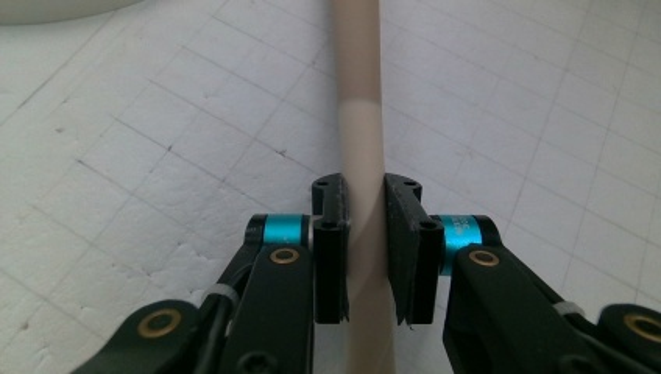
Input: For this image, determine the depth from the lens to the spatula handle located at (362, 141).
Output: 9.5 cm
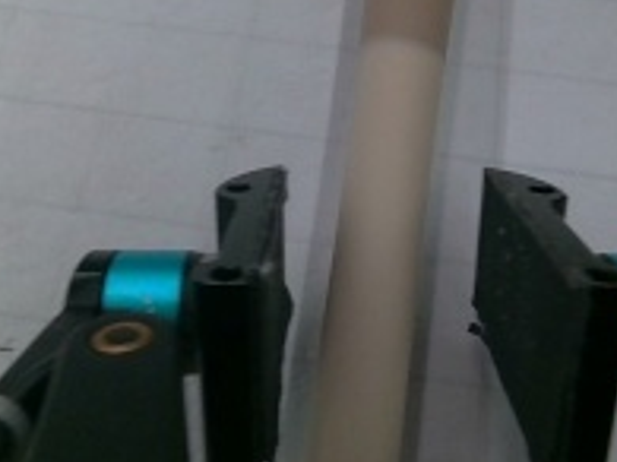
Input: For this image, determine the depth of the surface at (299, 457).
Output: 9.4 cm
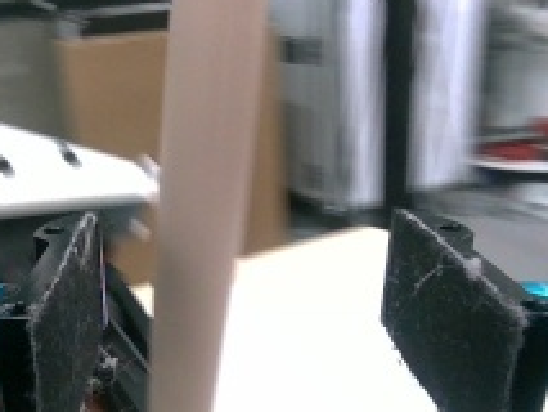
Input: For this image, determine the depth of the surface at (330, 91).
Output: 210.6 cm
